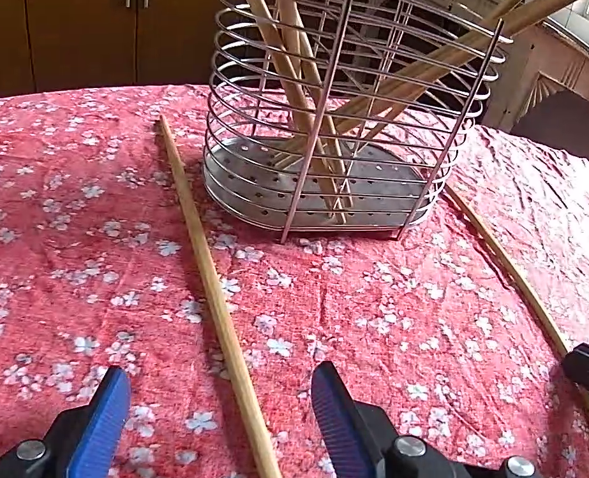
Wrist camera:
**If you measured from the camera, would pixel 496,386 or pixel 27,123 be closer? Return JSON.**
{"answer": "pixel 496,386"}

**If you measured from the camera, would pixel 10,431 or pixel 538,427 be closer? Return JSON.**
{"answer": "pixel 10,431"}

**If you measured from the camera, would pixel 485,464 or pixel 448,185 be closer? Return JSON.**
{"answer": "pixel 485,464"}

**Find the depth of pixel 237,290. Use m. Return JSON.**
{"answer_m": 0.171}

